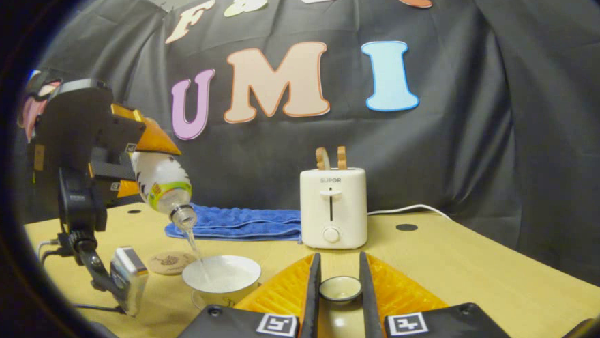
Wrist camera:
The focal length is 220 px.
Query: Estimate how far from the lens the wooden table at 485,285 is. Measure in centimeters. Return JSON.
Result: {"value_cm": 18.4}
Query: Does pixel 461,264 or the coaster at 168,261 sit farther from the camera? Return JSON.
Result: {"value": "coaster at 168,261"}
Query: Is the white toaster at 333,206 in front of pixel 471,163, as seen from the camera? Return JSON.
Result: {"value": true}
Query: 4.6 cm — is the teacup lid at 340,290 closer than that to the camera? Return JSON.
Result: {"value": false}
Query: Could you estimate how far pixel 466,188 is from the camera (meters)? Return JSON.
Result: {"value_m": 0.607}
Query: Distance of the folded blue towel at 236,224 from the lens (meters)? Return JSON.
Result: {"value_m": 0.544}
